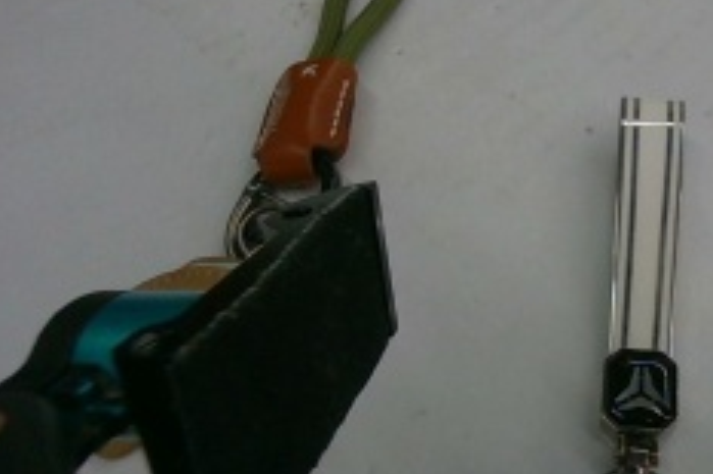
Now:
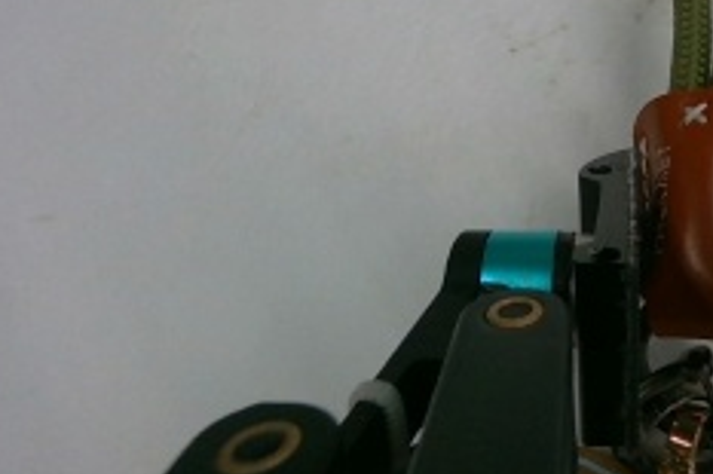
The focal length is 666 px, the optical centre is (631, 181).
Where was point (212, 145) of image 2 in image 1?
out of view
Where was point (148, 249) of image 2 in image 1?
out of view
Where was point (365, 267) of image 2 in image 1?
[73, 179]
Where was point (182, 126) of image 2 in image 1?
out of view
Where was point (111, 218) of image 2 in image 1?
out of view
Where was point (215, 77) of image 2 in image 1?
out of view
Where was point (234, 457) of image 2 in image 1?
on the gripper
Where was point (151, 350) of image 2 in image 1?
out of view
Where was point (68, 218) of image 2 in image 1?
out of view
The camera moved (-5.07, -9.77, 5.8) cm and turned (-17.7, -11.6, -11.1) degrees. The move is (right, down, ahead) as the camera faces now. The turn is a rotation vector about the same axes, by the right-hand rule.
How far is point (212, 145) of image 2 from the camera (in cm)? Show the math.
Same point in image 1: out of view, so can't triangulate
Depth by eye ~ 13.7 cm
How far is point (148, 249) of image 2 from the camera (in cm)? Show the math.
Same point in image 1: out of view, so can't triangulate
Depth by eye ~ 12.9 cm
